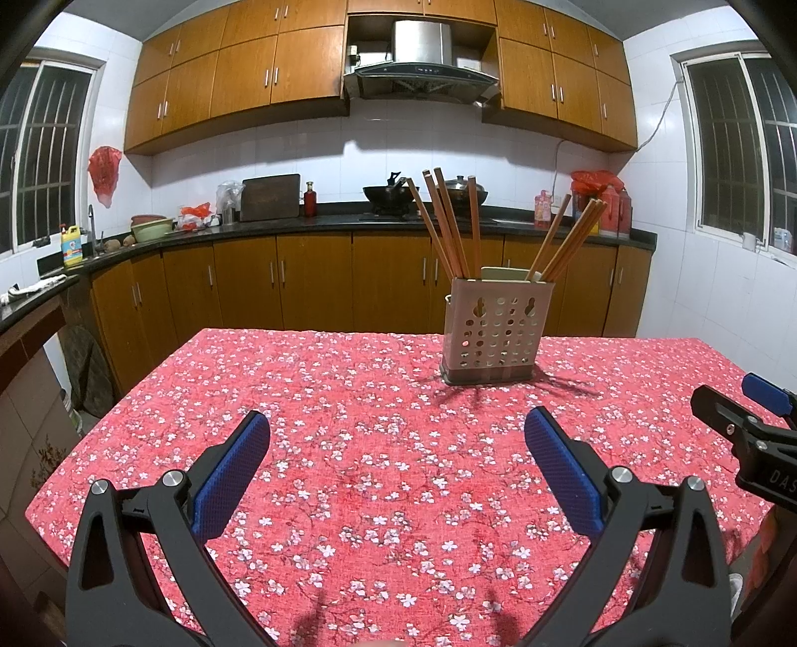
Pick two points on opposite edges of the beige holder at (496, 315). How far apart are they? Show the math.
Actual size ≈ 15.8 cm
Edges: (492, 383), (501, 268)
Size in pixels = √((501 - 492)² + (383 - 268)²) = 115 px
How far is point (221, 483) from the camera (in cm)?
6.7
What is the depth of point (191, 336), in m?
1.560
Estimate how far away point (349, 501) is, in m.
0.224
